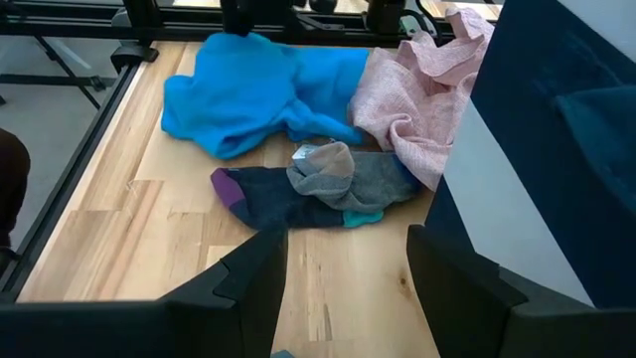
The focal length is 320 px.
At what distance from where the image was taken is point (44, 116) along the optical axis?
134.5cm

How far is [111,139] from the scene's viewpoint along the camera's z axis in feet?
1.169

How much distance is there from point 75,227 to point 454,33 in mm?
537

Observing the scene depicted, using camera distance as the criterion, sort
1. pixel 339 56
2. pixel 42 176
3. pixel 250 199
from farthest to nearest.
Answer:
1. pixel 42 176
2. pixel 339 56
3. pixel 250 199

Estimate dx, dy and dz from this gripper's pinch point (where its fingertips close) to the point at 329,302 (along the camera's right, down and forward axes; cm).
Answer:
(-0.2, 8.2, 15.4)

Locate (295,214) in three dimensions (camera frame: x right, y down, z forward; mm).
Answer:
(-22, 32, 306)

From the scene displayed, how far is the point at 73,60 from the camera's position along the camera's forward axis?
1.542 metres

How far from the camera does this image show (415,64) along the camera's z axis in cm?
40.0

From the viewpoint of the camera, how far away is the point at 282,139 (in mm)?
374

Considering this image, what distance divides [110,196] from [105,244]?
53 mm

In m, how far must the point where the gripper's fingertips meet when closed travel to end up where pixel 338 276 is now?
0.180

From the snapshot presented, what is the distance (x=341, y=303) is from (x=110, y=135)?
312mm

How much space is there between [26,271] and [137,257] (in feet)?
0.281

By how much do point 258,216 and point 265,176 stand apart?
5.1 centimetres

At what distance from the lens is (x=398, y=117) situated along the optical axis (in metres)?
0.324

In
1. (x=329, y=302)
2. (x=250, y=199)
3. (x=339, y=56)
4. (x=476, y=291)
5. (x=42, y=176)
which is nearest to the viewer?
(x=476, y=291)

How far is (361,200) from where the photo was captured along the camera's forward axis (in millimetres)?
303

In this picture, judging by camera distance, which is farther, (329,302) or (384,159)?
(384,159)

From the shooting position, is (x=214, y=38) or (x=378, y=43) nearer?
(x=214, y=38)

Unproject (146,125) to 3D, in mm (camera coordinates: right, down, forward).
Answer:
(-202, -64, 374)

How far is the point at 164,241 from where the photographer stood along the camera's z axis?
286 mm

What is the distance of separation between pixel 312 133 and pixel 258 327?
0.306 m

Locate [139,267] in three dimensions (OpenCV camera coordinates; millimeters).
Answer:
(-152, 73, 270)

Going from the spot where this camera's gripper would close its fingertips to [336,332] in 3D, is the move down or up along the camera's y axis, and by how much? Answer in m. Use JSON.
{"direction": "down", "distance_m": 0.100}

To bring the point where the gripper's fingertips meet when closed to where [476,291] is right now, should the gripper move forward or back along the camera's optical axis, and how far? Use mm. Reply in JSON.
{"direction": "back", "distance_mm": 41}

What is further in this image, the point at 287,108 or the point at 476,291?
the point at 287,108

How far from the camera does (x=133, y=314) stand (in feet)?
0.112
